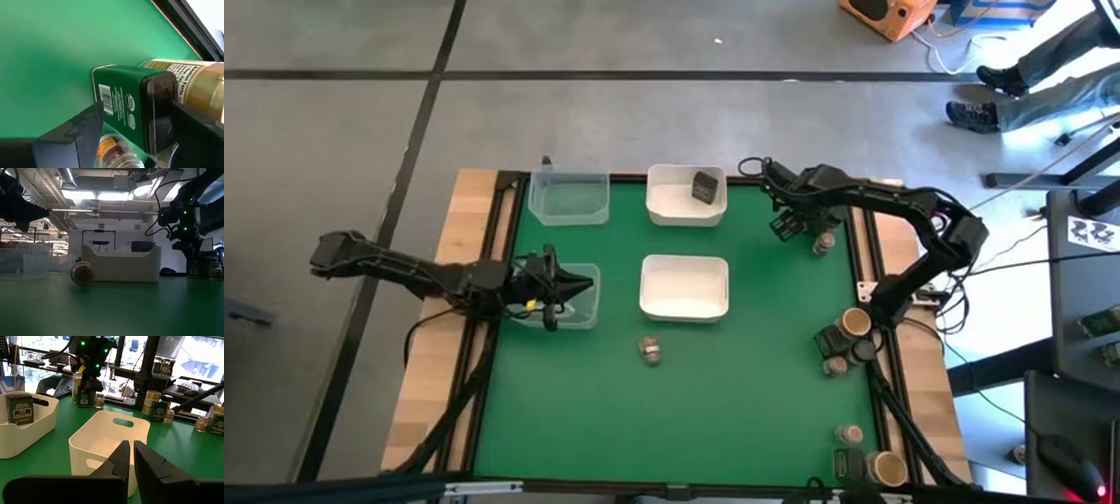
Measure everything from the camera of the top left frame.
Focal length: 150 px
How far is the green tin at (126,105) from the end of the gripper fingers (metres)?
0.009 metres.

